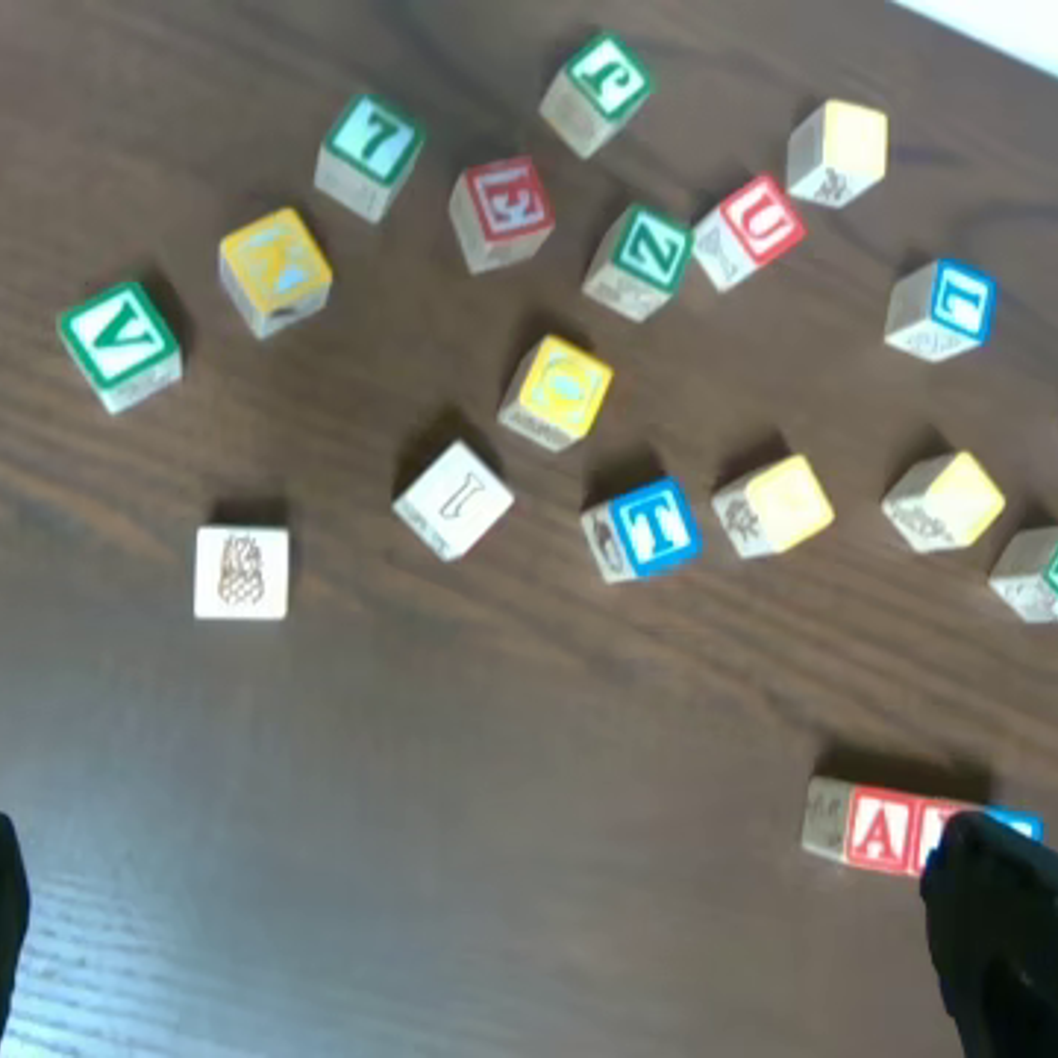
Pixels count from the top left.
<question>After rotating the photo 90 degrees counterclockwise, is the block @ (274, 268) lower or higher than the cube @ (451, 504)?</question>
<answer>lower</answer>
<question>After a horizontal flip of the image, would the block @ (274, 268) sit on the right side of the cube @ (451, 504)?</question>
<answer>yes</answer>
